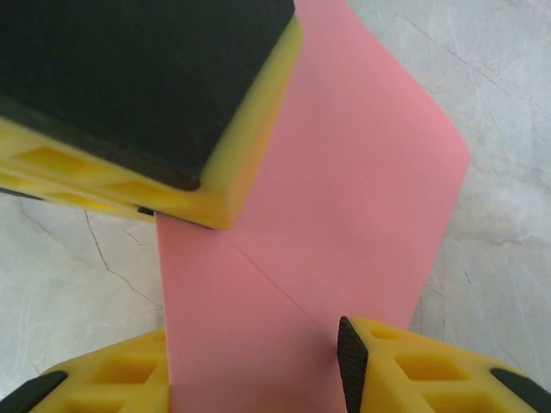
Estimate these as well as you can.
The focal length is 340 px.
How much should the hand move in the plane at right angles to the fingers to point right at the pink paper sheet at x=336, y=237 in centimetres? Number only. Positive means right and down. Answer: (+1.9, -1.8)
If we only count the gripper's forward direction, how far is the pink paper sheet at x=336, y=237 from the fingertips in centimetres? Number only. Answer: 2.3
